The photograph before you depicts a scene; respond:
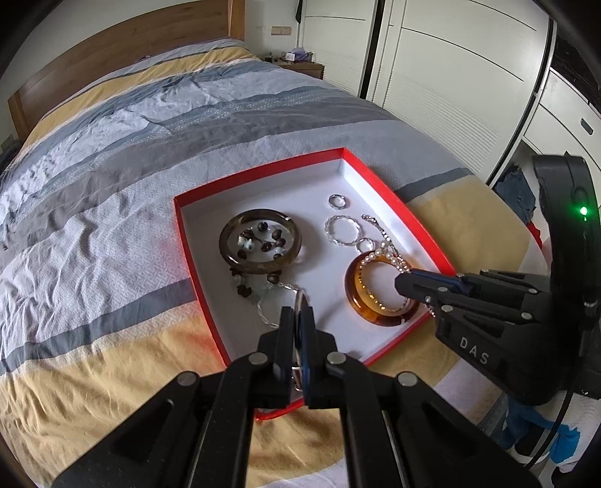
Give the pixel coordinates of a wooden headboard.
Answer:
[93, 59]

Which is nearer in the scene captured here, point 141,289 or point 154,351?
point 154,351

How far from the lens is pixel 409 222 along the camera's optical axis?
0.702 ft

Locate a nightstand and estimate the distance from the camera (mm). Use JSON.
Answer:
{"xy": [300, 67], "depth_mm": 1233}

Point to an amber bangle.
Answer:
(357, 300)

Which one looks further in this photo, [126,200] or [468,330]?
[126,200]

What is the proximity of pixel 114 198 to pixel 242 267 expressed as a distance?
23.6cm

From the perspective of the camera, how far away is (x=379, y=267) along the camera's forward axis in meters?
0.22

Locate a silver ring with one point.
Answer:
[336, 202]

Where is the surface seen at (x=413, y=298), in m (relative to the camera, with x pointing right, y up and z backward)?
(0.086, -0.034, -0.155)

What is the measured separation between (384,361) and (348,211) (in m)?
0.16

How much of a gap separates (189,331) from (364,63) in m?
1.56

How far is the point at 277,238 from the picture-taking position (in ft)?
0.72

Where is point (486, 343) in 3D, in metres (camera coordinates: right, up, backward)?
(0.084, -0.040, -0.071)

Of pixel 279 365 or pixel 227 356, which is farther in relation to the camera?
pixel 227 356

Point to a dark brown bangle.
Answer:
(258, 266)

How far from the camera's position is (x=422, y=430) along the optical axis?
0.130 ft

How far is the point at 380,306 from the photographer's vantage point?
184 millimetres

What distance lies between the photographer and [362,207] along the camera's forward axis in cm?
25.8

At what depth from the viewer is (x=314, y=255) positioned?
0.22 m

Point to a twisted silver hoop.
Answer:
(344, 229)

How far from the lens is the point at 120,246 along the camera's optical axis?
20.4cm

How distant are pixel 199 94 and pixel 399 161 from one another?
568 mm
